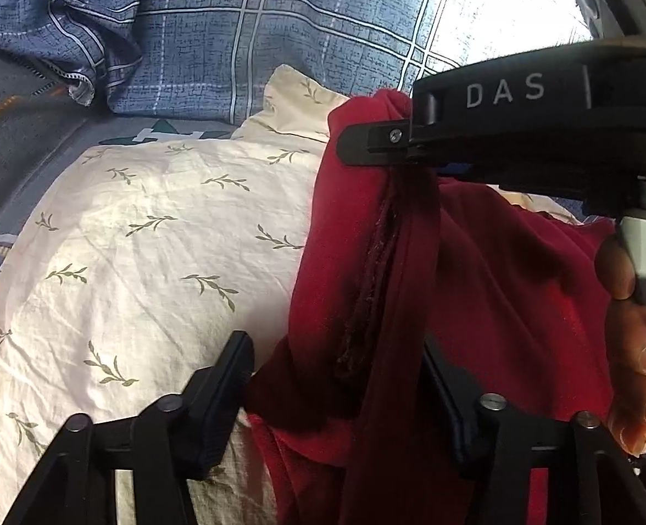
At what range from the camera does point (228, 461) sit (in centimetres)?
9.0

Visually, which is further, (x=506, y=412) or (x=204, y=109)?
(x=204, y=109)

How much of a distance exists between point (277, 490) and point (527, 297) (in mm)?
130

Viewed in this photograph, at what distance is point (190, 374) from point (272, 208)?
96mm

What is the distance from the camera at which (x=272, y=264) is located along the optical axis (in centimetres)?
14.5

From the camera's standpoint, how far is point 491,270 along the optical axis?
139 millimetres

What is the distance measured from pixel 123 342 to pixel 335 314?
0.08 m

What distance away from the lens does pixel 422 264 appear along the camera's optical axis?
0.316 feet

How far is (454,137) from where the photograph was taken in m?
0.06

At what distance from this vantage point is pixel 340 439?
9.5 cm

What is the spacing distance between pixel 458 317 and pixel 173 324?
10.6cm

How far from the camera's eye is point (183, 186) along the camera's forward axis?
166 mm

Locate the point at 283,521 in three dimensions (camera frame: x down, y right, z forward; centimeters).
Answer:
(7.8, -1.2, 8.0)

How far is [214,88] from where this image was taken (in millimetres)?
230

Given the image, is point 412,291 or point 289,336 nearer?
point 412,291

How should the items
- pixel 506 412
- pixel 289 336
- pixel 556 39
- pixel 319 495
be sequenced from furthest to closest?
pixel 556 39
pixel 289 336
pixel 319 495
pixel 506 412

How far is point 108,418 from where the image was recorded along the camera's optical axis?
0.290 ft

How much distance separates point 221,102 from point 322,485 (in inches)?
10.10

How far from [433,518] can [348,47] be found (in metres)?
0.27

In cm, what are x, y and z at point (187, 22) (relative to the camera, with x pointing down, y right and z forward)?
(-18.0, -10.4, 19.5)

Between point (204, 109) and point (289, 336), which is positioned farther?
point (204, 109)

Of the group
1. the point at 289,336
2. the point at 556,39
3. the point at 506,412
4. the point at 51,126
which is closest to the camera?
the point at 506,412

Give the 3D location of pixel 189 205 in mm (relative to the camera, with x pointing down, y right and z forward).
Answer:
(-28, -66, 158)
